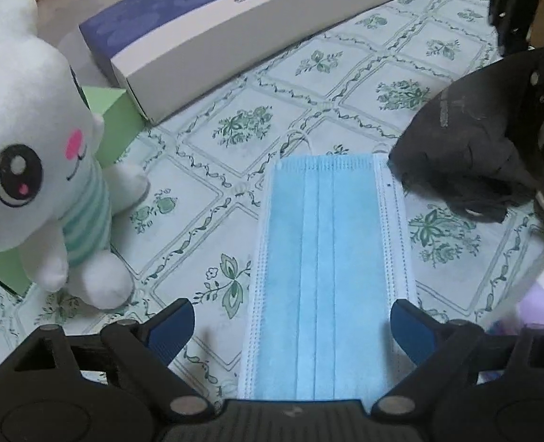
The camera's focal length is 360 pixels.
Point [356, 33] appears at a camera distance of 32.9 centimeters.
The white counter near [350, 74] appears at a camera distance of 29.3 centimeters.
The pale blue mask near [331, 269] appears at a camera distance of 19.7 centimeters.
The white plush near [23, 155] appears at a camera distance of 12.9 centimeters.
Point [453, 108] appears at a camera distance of 19.3 centimeters.
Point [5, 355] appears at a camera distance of 19.6 centimeters.
